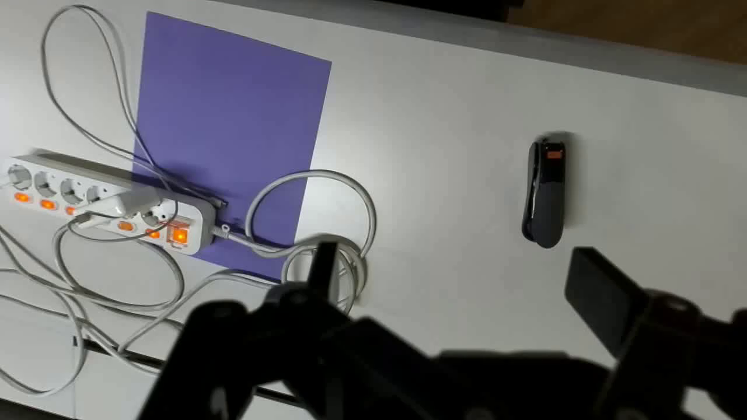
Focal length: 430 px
Moving the black stapler-like gadget over to the white plug requires a horizontal shift in the frame to the left.
The side of the image the black stapler-like gadget must move toward to reach the small lit switch located at (152, 233) is the left.
Measured against the larger lit switch located at (180, 235), the black stapler-like gadget falls to the right in the image.
